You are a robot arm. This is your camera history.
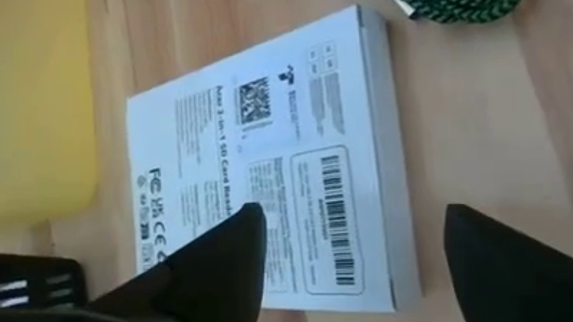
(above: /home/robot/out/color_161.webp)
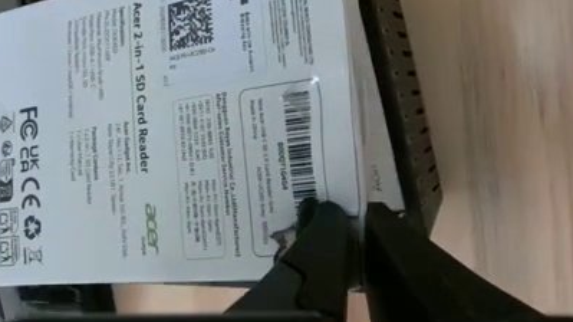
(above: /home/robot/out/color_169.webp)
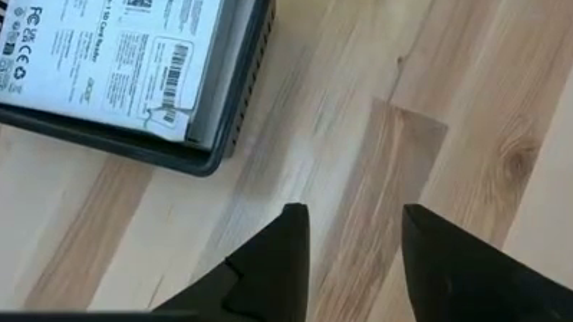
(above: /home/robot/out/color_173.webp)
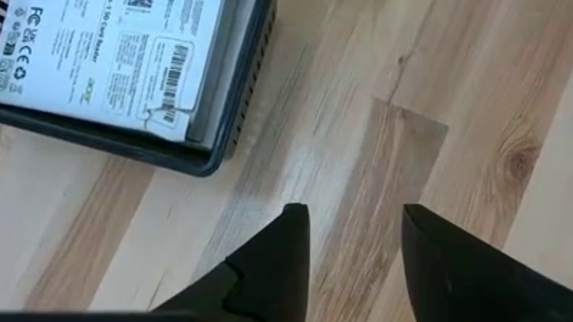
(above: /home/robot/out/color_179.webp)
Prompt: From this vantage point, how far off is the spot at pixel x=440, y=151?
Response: Approx. 22.5 centimeters

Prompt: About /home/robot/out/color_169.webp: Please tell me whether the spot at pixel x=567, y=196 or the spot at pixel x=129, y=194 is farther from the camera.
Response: The spot at pixel x=567, y=196

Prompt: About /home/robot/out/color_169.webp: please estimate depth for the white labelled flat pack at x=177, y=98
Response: Approx. 12.1 centimeters

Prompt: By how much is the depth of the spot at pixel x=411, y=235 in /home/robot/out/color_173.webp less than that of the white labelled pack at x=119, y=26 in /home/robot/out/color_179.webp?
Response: 13.3 centimeters

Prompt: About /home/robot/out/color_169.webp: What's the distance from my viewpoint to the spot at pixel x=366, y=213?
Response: Approx. 9.9 centimeters

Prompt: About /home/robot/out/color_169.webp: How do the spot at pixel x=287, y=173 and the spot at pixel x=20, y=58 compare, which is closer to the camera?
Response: The spot at pixel x=287, y=173

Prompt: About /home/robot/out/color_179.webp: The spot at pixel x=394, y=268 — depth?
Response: Approx. 22.0 centimeters

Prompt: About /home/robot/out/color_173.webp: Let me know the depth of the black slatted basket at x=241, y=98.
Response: Approx. 21.3 centimeters

